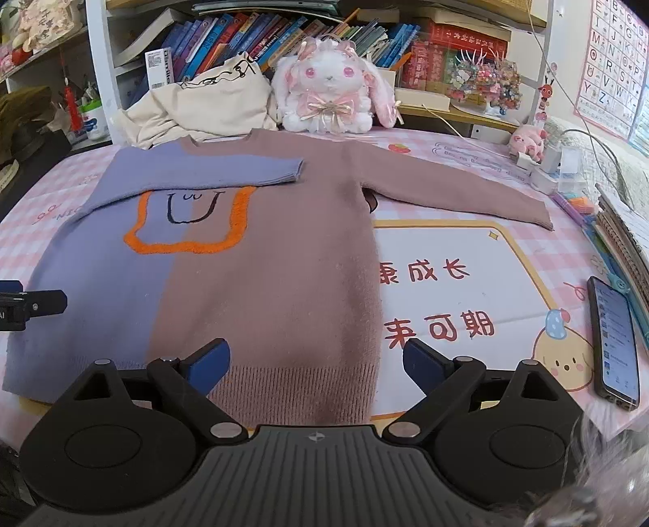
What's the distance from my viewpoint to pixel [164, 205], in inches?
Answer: ~12.0 inches
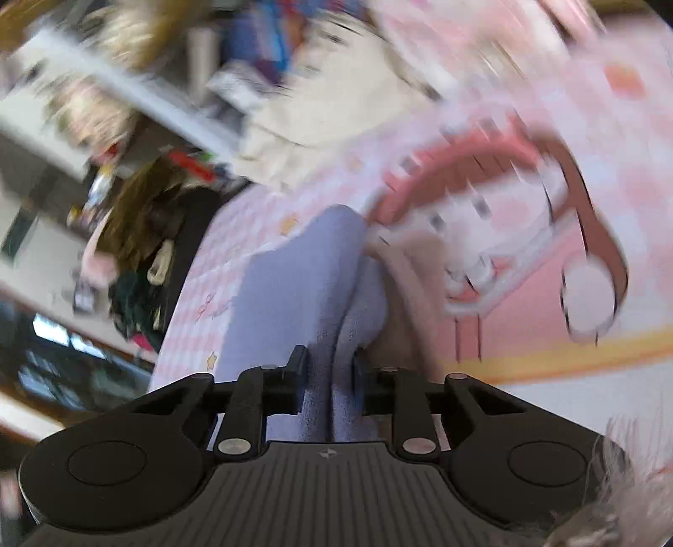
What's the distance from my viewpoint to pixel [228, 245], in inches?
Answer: ~20.6 inches
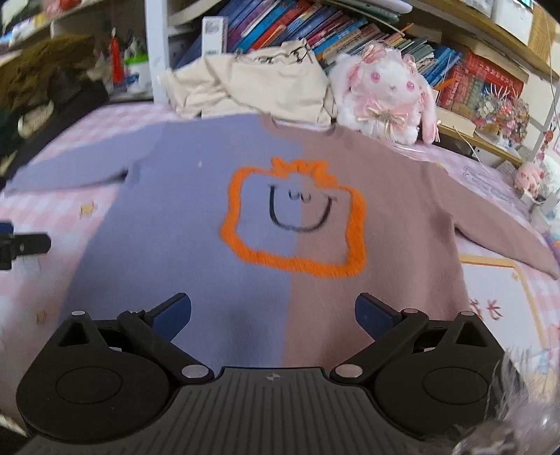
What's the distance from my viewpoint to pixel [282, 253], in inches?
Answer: ~8.7 inches
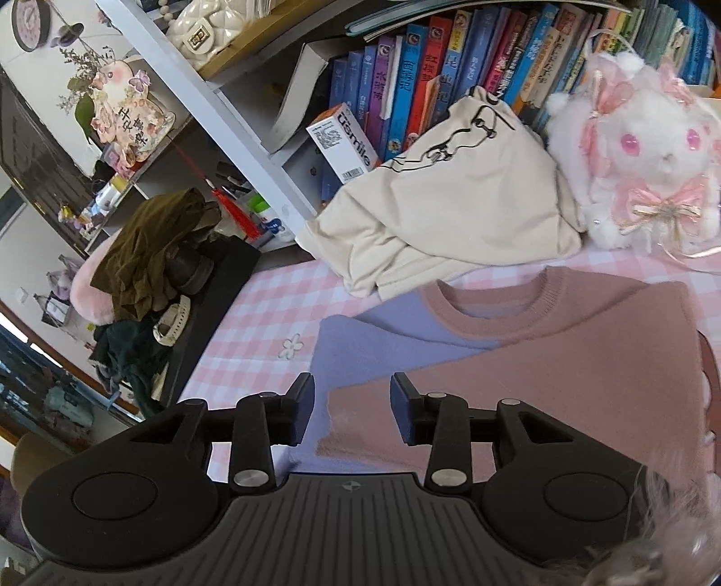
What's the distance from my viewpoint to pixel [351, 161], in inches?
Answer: ~15.0 inches
